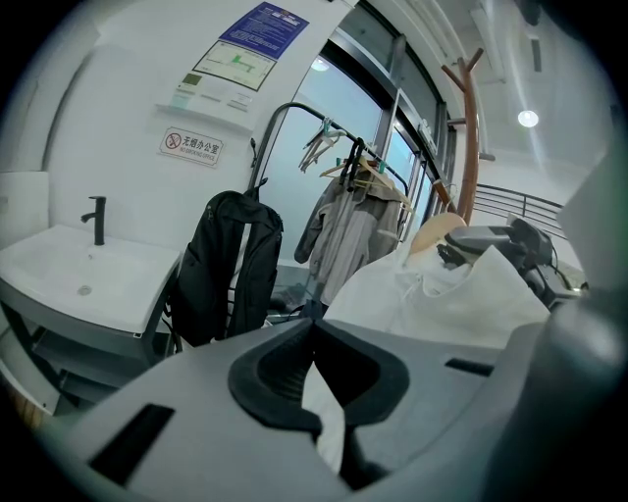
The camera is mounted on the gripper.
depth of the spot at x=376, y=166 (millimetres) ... 667
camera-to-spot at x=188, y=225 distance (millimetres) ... 481
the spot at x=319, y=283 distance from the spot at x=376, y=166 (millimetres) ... 746
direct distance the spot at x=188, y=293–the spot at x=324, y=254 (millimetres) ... 692
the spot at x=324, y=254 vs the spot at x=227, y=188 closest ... spot at x=227, y=188
